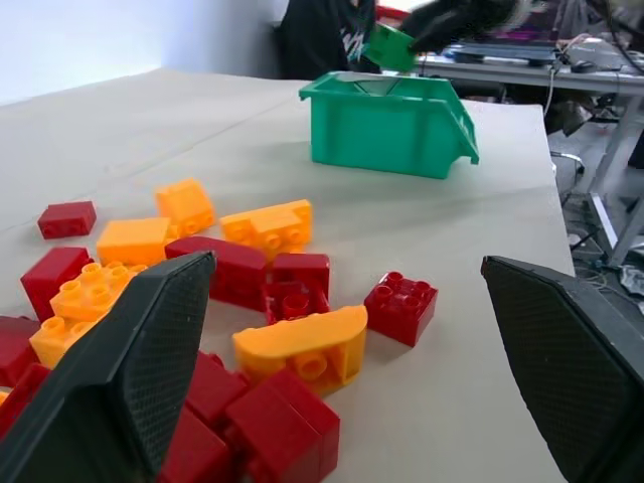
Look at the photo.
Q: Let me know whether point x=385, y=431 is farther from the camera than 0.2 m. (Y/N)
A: N
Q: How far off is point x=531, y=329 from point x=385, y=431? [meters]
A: 0.11 m
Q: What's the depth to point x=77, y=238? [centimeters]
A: 29 cm
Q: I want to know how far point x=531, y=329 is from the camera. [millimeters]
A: 80 mm
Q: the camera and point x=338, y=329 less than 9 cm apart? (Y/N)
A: N
